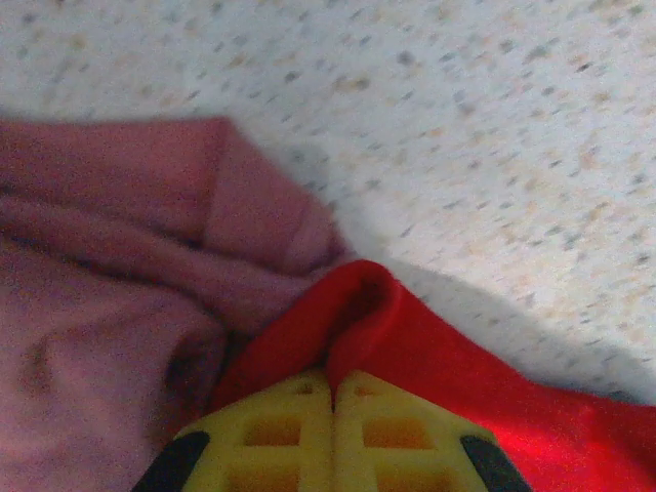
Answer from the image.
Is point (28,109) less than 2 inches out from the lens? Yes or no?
No
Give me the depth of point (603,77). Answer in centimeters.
11.2 centimeters
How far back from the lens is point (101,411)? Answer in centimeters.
7.1 centimeters
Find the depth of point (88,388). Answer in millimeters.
70 millimeters
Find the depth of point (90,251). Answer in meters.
0.085 meters
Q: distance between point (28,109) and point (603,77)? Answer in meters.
0.150 meters
